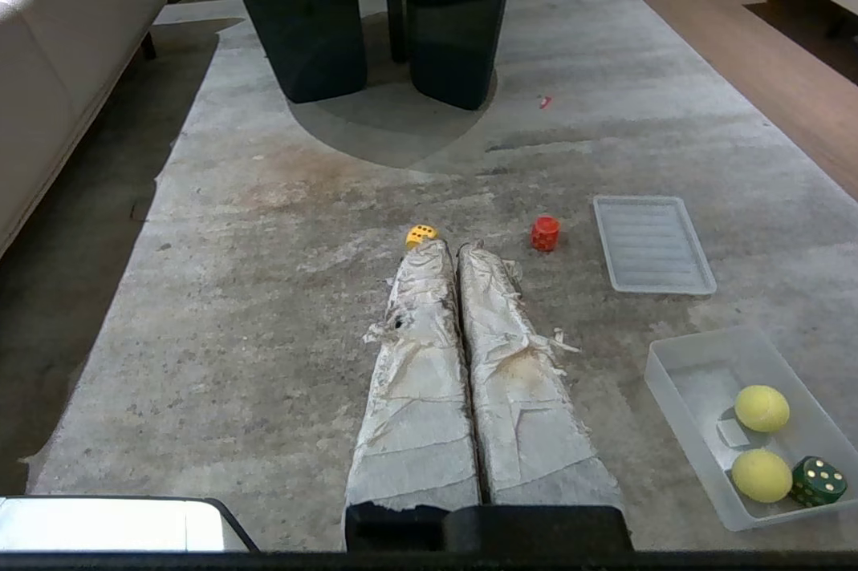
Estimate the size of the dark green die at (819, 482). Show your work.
Physical size ~ 5.9 cm
Endpoints: (819, 457), (819, 505)
Size in the image = 505 - 457 = 48 px
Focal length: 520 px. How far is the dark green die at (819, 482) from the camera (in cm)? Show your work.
Depth = focal length * physical size / size in the image = 520 * 5.9 / 48 = 63.9 cm
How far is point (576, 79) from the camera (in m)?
1.469
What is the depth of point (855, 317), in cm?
86.9
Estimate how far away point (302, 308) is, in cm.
95.6
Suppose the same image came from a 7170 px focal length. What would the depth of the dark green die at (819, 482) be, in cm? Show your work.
Depth = focal length * physical size / size in the image = 7170 * 5.9 / 48 = 881.3 cm
